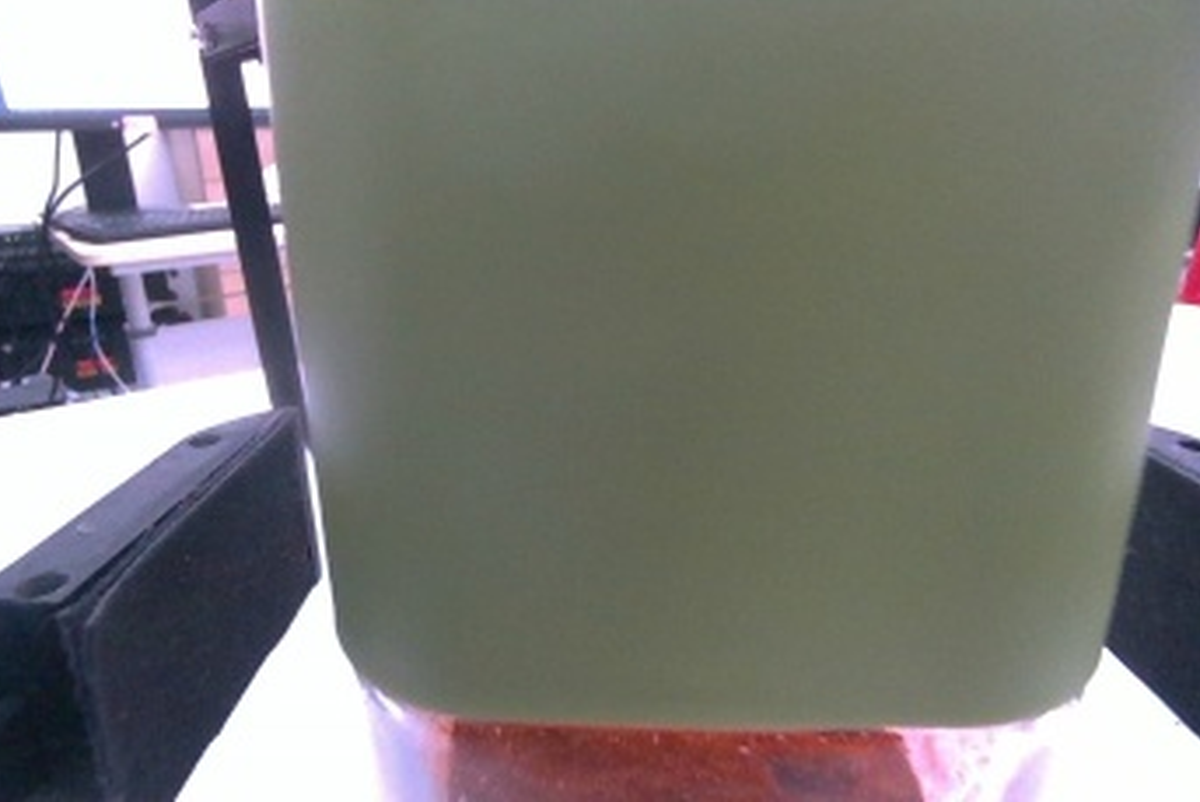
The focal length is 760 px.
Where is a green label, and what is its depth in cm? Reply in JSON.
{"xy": [736, 344], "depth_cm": 3.7}
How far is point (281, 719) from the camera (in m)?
0.152
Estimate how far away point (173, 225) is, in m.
1.120
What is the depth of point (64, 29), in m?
1.173
